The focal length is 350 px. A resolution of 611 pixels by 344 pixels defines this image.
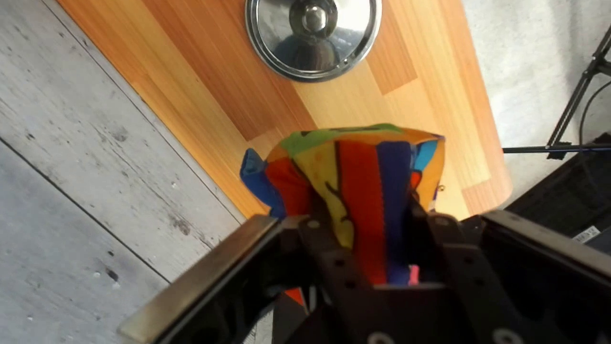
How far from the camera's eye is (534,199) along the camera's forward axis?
1258 mm

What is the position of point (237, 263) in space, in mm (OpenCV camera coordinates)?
(-20, 27, 104)

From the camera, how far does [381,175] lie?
0.13m

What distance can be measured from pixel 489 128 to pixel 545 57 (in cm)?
85.2

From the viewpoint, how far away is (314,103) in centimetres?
32.6

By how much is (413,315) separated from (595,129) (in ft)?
4.60

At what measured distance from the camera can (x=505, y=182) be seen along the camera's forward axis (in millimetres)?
375

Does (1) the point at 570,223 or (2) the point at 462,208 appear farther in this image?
(1) the point at 570,223

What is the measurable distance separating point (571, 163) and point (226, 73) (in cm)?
132.8

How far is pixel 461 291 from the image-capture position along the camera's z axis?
0.272 feet

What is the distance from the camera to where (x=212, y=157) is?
0.37 metres

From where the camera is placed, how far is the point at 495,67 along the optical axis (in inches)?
38.80

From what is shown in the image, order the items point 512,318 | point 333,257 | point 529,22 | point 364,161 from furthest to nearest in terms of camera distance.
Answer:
point 529,22 → point 364,161 → point 333,257 → point 512,318

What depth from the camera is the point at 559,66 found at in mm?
993

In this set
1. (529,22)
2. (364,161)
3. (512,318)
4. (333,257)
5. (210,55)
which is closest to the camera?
(512,318)

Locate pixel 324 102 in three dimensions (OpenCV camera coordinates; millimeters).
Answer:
(18, -65, 325)

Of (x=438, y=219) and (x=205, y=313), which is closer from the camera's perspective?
(x=205, y=313)

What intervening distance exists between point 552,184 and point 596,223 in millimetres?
173

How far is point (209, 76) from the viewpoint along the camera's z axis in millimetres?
322

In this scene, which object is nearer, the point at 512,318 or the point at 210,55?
the point at 512,318

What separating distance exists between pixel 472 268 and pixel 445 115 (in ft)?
0.87

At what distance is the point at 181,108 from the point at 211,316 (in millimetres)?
288

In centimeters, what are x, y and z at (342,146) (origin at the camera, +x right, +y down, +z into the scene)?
(1.5, -1.0, 13.9)
